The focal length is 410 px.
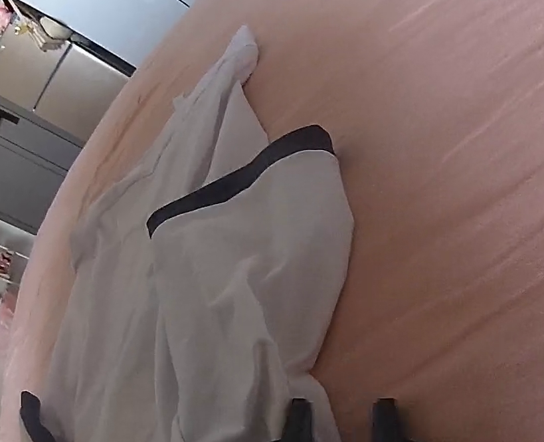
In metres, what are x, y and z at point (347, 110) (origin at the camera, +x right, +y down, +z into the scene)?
(0.038, -0.060, 0.216)

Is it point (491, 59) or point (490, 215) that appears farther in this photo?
point (491, 59)

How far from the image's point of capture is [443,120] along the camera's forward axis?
15.9 centimetres

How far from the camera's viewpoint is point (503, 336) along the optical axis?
10.0cm

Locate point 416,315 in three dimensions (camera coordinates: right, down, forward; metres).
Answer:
(0.046, 0.030, 0.126)

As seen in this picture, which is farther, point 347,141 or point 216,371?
point 347,141

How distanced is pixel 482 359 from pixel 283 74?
0.26 m

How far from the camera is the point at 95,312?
352 millimetres

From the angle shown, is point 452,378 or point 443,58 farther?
point 443,58

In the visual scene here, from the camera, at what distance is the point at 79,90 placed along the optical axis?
6.319 feet

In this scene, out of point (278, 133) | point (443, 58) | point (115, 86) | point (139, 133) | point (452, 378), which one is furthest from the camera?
point (115, 86)

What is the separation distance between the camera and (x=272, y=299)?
0.15 m

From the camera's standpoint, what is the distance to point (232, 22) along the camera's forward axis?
55.3 centimetres

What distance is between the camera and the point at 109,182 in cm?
63.3

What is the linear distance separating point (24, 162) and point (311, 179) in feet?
9.46

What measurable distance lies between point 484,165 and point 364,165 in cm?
5.9

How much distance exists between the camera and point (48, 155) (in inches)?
97.91

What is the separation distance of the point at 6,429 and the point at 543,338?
1048mm

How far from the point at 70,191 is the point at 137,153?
0.59 meters

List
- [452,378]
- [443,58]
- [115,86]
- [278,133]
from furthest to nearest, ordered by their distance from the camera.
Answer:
[115,86]
[278,133]
[443,58]
[452,378]

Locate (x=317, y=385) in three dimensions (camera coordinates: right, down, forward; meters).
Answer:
(0.015, 0.058, 0.138)

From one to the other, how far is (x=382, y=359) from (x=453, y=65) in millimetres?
136

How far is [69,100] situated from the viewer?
194.7 centimetres
